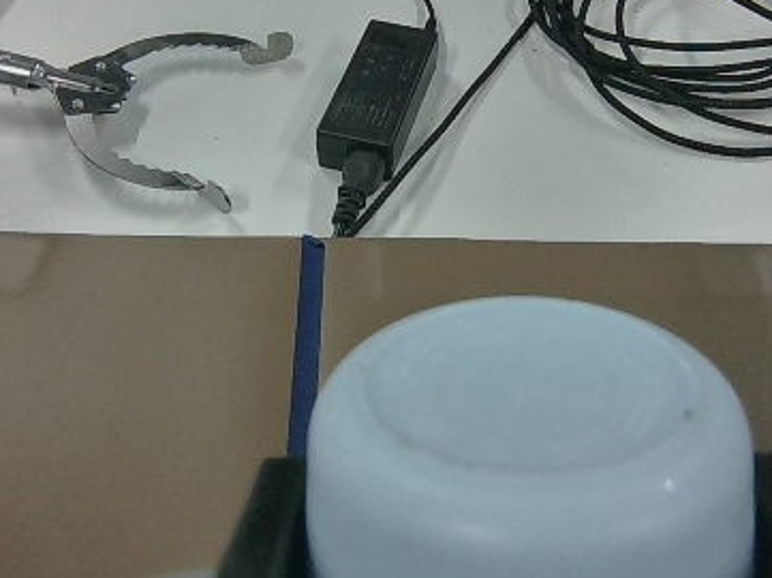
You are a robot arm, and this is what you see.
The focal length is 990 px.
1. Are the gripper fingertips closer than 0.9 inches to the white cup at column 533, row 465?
No
